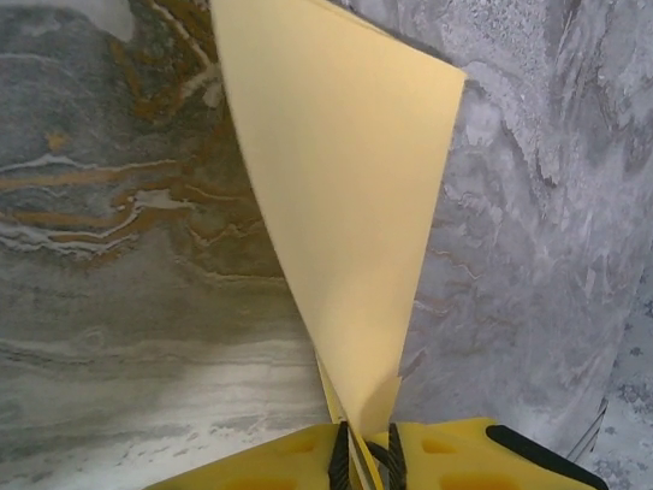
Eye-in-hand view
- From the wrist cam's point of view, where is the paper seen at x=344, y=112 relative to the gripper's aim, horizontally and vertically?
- 0 inches to the left; 2 inches up
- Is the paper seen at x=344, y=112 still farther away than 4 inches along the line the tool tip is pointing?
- no
